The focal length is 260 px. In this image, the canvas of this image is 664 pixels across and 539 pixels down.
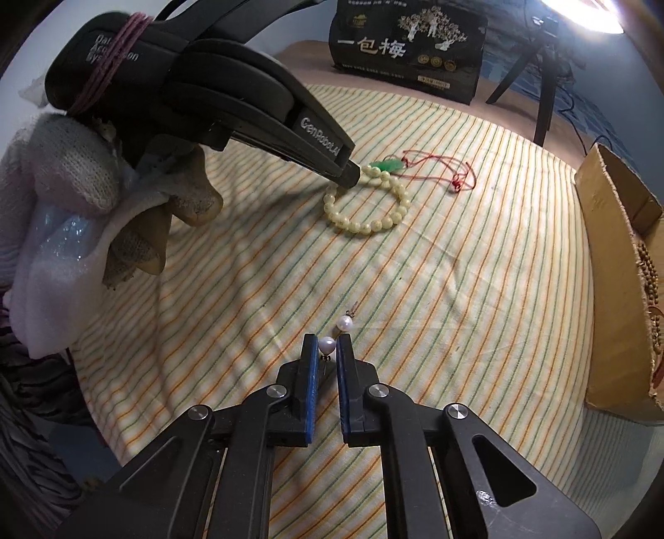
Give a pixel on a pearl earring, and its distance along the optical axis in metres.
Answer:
(327, 345), 0.130 metres

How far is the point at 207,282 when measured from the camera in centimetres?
16.1

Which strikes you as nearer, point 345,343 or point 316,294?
point 345,343

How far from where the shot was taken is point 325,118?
75 mm

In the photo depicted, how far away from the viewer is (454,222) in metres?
0.161

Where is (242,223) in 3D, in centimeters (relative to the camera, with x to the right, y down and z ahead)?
(-6.2, -3.9, 18.1)

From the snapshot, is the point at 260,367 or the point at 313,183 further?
the point at 313,183

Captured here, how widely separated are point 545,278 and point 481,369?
8.8 cm

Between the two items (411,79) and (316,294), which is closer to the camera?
(316,294)

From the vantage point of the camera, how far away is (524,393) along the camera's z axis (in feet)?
0.340

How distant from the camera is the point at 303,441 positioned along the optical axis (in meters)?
0.062

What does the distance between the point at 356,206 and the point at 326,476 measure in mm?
170

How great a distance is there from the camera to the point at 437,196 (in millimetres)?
173

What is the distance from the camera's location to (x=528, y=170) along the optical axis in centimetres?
18.4

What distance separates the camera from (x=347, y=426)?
0.212 ft

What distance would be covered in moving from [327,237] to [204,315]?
95mm

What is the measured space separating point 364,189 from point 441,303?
100mm

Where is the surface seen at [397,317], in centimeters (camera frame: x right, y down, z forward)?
(3.9, 2.3, 13.6)
